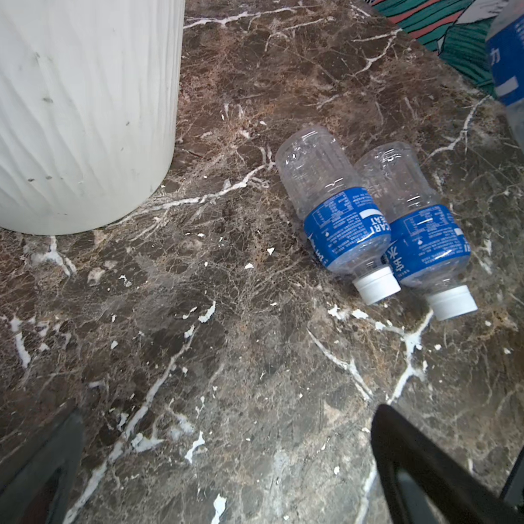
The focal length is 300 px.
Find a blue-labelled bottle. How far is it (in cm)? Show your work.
Position in the image: (345, 224)
Opposite edges: (291, 136), (386, 296)
Size in pixels = √((386 - 291)² + (296 - 136)²) = 186 px
Real size ≈ 15.8 cm
Depth = focal length · real size / size in pixels = 300 · 15.8 / 186 = 25.5 cm
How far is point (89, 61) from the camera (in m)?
0.145
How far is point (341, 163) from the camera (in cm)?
26.9
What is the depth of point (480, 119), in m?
0.429
